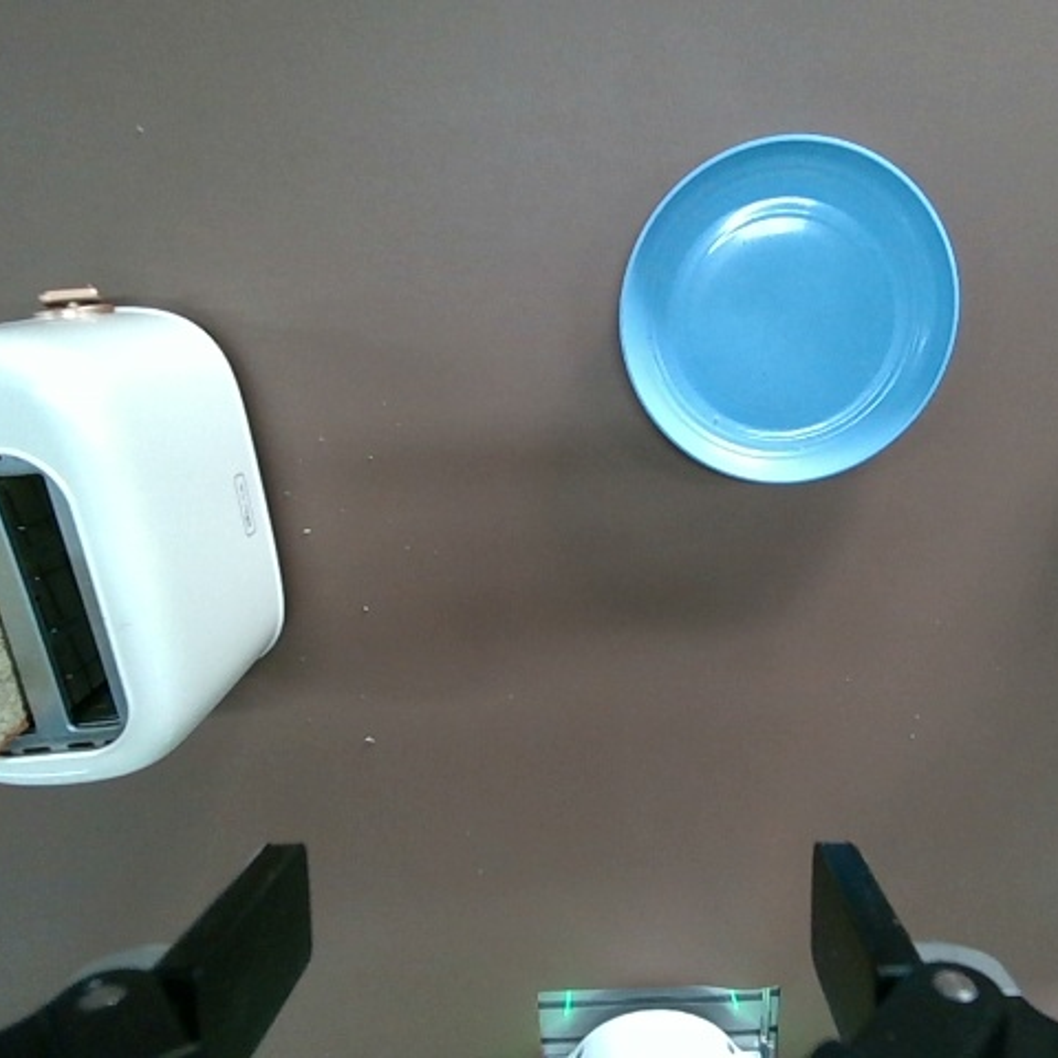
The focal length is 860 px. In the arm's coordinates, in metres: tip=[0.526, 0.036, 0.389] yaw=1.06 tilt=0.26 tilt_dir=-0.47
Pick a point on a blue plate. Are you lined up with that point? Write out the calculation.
Blue plate: pixel (790, 296)
Going straight down, the gripper lands at: (593, 424)
Offset right in the image ≈ 0.120 m
Offset up in the image ≈ 0.076 m
Image right, in the arm's axes = (cos(yaw), sin(yaw)) = (cos(1.06), sin(1.06)) = (0.489, 0.872)
Image up, in the arm's axes = (-sin(yaw), cos(yaw)) = (-0.872, 0.489)
Move = offset right * image right + offset up * image up = 0.120 * (0.489, 0.872) + 0.076 * (-0.872, 0.489) = (-0.008, 0.142) m
Goal = tip + move = (0.526, 0.036) + (-0.008, 0.142) = (0.518, 0.178) m
Distance to move = sqrt((-0.008)^2 + 0.142^2) = 0.142 m
Lined up (within 0.02 m)? 0.142 >= 0.02, so no
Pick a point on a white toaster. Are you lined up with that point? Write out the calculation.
White toaster: pixel (78, 428)
Going straight down, the gripper lands at: (593, 424)
Offset right in the image ≈ -0.225 m
Offset up in the image ≈ 0.038 m
Image right, in the arm's axes = (cos(yaw), sin(yaw)) = (cos(1.06), sin(1.06)) = (0.489, 0.872)
Image up, in the arm's axes = (-sin(yaw), cos(yaw)) = (-0.872, 0.489)
Move = offset right * image right + offset up * image up = -0.225 * (0.489, 0.872) + 0.038 * (-0.872, 0.489) = (-0.143, -0.178) m
Goal = tip + move = (0.526, 0.036) + (-0.143, -0.178) = (0.383, -0.142) m
Distance to move = sqrt((-0.143)^2 + (-0.178)^2) = 0.228 m
Lined up (within 0.02 m)? 0.228 >= 0.02, so no
